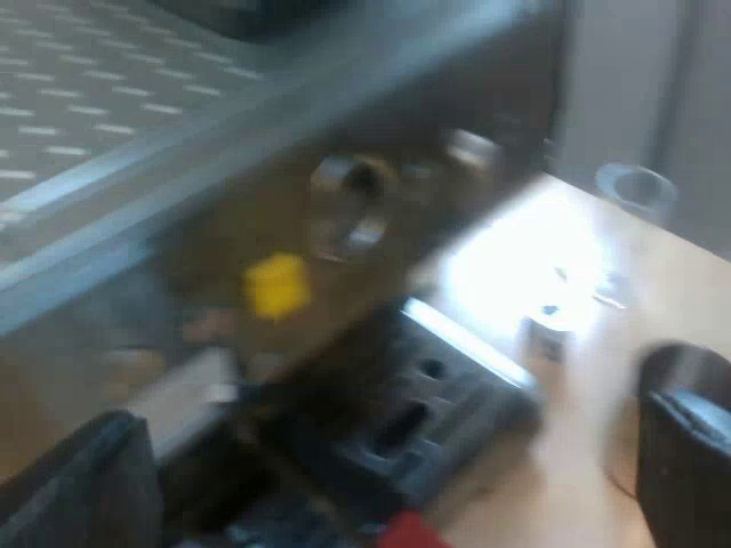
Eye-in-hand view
sensor-to-yellow tag near (276, 285) distance: 24.8cm
the drip tray near (457, 393) camera depth: 48.1cm
the surface at (31, 359) depth (from camera): 18.9cm
the small metal cylinder near (548, 331) camera range: 56.7cm
camera-to-espresso machine near (229, 148) distance: 21.7cm
